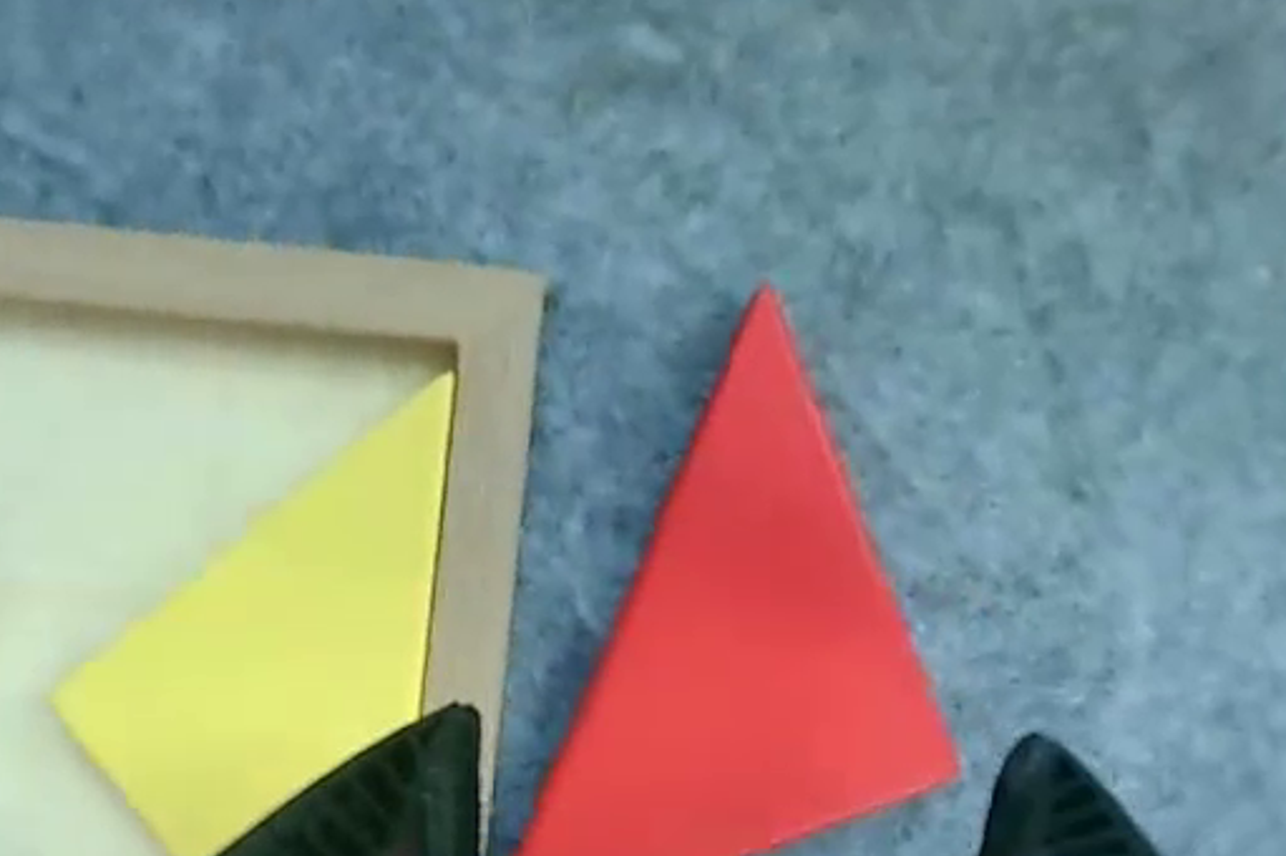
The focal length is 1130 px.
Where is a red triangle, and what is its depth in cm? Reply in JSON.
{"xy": [756, 713], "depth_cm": 14.7}
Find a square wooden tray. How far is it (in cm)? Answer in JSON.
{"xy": [1, 426], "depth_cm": 15.6}
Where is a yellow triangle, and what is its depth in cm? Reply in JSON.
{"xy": [280, 665], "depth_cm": 14.9}
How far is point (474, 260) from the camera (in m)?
0.155
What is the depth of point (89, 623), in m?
0.156
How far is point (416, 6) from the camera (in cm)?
15.3
